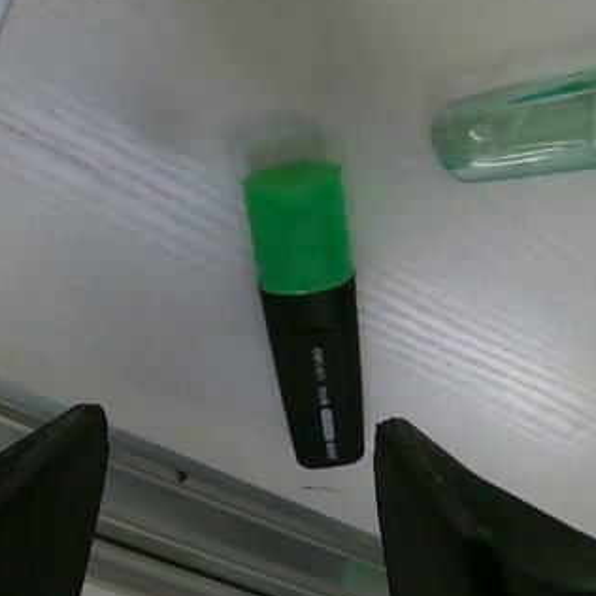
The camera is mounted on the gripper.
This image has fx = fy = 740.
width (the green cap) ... 1.0 inches
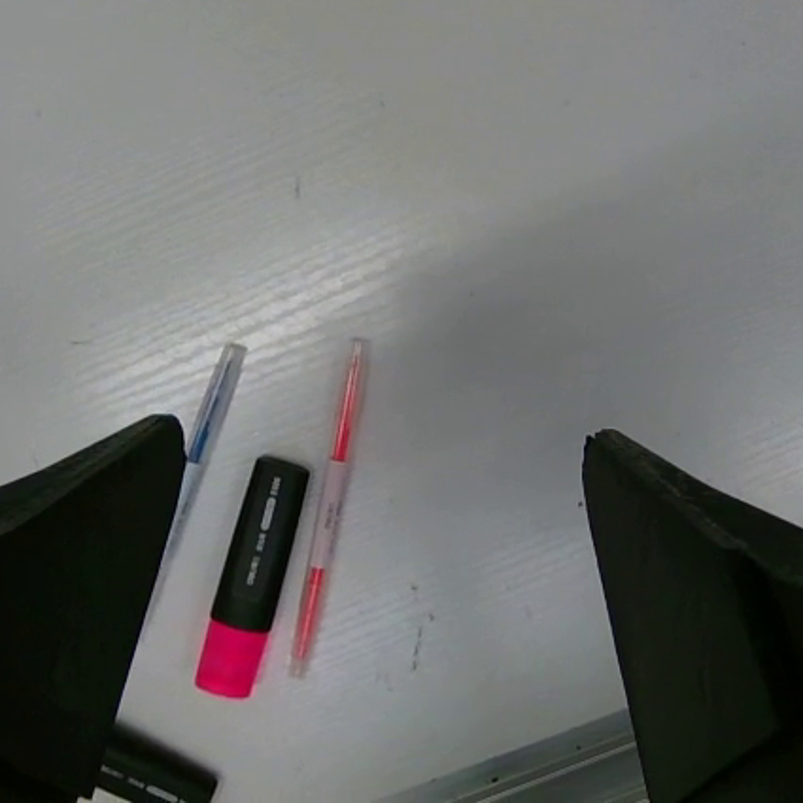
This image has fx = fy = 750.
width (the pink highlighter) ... 1.0 inches
